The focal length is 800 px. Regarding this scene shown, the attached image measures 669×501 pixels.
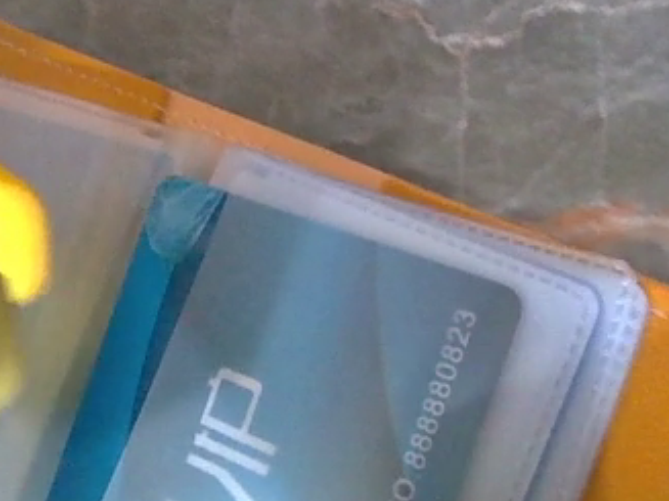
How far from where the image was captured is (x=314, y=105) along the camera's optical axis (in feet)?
0.41

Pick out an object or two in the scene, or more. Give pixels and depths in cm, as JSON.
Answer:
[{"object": "light blue card", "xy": [281, 463], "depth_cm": 10.0}]

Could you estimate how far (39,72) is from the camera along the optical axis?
150mm

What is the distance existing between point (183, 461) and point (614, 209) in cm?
6.4

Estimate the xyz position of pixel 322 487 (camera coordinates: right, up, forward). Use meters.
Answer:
(-0.001, -0.029, 0.098)

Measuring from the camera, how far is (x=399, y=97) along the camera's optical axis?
4.57 inches

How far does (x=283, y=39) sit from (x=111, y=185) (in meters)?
0.04

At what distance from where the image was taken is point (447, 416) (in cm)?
9.3

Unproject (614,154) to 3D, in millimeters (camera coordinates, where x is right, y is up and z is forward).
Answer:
(36, 12, 99)

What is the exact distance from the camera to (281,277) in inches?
4.09

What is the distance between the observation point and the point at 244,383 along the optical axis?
0.340 feet

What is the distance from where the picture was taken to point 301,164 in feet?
0.36

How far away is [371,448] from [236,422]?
0.02 meters

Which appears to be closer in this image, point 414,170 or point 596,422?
point 596,422

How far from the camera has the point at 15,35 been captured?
15.9cm

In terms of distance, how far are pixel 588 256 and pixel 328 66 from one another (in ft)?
0.17

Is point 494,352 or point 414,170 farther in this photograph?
point 414,170
